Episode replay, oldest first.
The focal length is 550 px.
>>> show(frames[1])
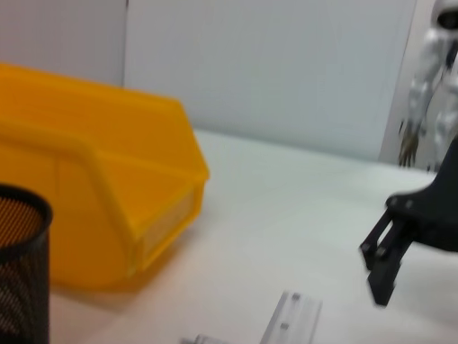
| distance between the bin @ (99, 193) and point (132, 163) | 0.132 m. |
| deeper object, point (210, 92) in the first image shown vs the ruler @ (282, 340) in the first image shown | Point (210, 92) in the first image shown. |
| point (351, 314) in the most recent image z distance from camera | 0.405 m. |
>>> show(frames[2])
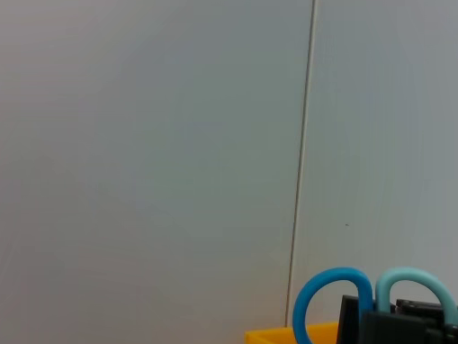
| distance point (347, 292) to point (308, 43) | 0.252 m. |
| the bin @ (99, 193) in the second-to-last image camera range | 0.351 m. |
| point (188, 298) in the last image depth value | 0.436 m. |
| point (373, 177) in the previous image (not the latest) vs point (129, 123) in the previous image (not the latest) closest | Point (129, 123) in the previous image (not the latest). |
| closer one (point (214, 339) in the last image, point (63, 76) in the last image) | Point (63, 76) in the last image. |
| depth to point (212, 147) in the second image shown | 0.440 m. |
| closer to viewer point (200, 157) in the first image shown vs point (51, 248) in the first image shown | Point (51, 248) in the first image shown. |
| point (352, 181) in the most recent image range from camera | 0.555 m. |
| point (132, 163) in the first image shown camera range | 0.482 m. |
